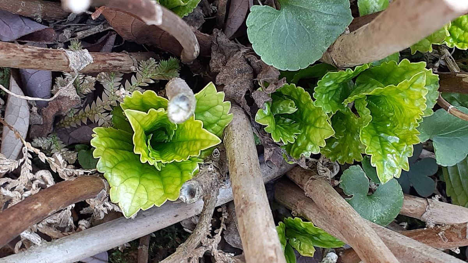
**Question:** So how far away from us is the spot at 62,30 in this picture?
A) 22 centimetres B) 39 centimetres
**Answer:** B)

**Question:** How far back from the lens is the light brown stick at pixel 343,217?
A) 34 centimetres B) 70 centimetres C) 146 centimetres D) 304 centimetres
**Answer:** A)

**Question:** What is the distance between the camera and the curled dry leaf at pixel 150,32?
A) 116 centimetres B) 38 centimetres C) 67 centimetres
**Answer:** B)

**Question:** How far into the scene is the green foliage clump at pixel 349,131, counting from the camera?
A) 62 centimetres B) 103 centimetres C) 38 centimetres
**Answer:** C)

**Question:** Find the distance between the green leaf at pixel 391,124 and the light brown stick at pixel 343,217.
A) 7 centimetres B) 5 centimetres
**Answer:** A)

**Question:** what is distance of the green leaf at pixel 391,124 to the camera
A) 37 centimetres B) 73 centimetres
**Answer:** A)

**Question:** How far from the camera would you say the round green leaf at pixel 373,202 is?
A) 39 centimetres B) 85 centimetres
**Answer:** A)

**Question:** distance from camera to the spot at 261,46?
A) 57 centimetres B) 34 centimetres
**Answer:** B)

